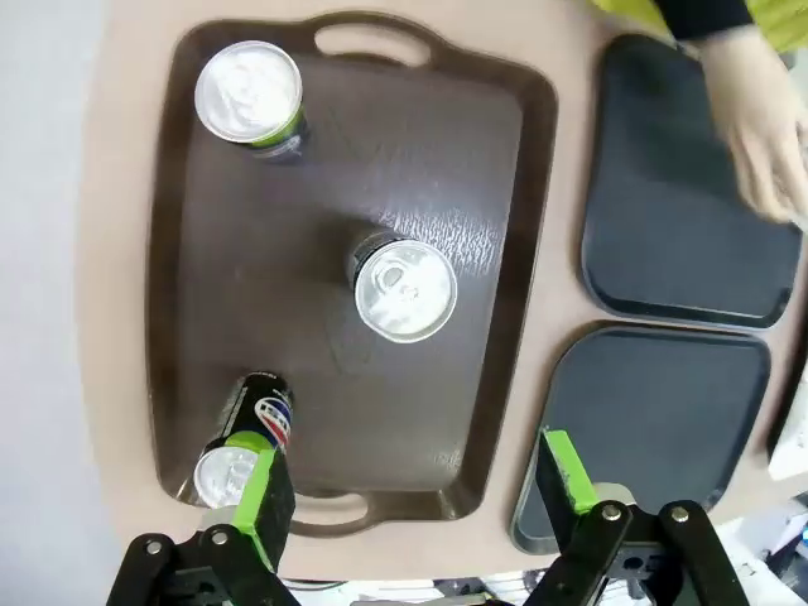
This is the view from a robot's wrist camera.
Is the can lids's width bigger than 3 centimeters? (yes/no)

yes

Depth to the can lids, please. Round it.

about 22 centimeters

